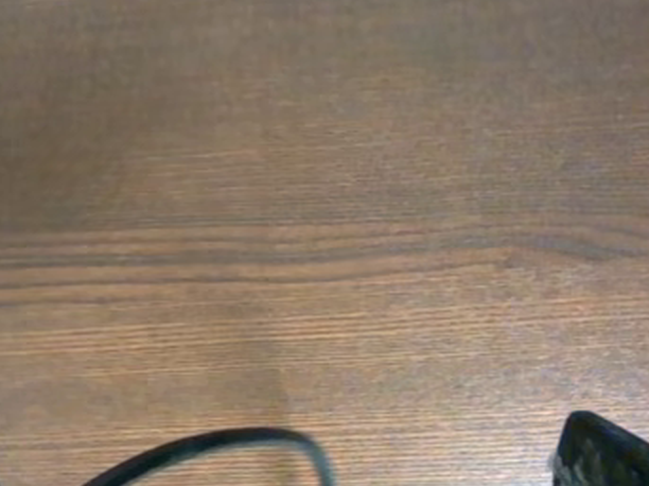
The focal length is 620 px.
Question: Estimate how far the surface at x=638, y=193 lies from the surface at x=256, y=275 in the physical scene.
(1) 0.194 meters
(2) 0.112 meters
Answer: 1

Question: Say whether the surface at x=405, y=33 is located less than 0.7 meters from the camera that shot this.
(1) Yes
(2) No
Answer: 1

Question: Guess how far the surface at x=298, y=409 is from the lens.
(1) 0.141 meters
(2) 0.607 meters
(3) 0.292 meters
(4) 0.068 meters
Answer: 3

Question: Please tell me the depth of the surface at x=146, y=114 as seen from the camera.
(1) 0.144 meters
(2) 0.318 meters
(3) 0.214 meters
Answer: 2

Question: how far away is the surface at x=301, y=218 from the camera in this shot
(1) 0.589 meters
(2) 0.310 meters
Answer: 2

